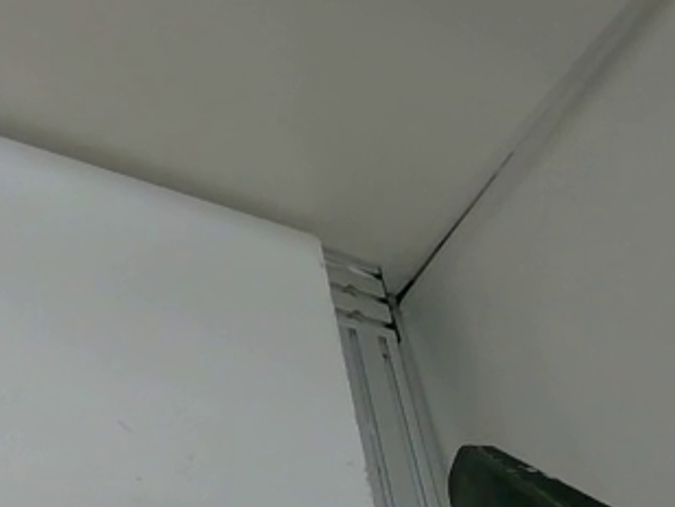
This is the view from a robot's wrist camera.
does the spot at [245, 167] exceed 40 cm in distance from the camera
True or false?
True
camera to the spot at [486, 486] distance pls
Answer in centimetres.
13.4 cm, roughly.
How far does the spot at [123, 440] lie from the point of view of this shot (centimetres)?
About 49.5 cm from the camera.
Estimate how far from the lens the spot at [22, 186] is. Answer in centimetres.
That's 60.0 cm.
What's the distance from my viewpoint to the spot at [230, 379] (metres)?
The camera is 0.579 m from the spot at [230, 379].
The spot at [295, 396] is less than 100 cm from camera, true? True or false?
True
